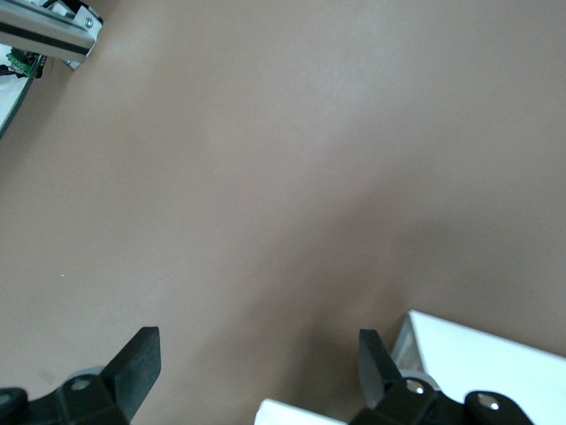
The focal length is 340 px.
1. Please tell me the depth of the point at (371, 234) as seen from the camera.
approx. 46.0 cm
2. Give me the depth of the point at (493, 193).
approx. 42.2 cm
3. Depth of the point at (97, 187) from the viewer?
approx. 50.7 cm
